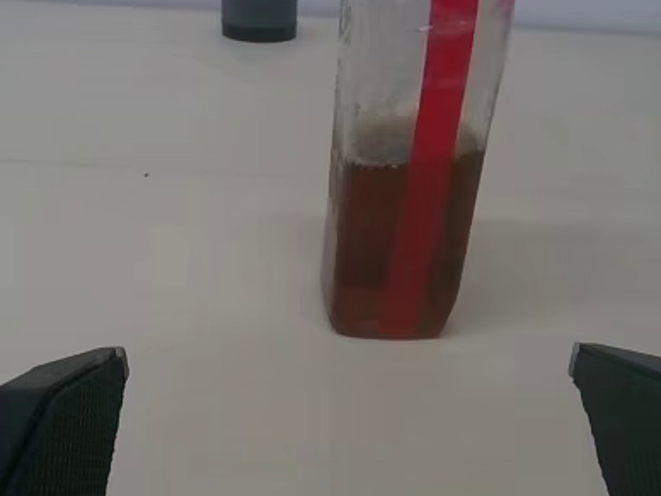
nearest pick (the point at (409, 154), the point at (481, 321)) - the point at (409, 154)
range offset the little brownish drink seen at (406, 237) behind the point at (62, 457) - 5.7 in
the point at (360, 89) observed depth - 7.9 in
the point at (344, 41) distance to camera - 8.1 in
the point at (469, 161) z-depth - 8.3 in
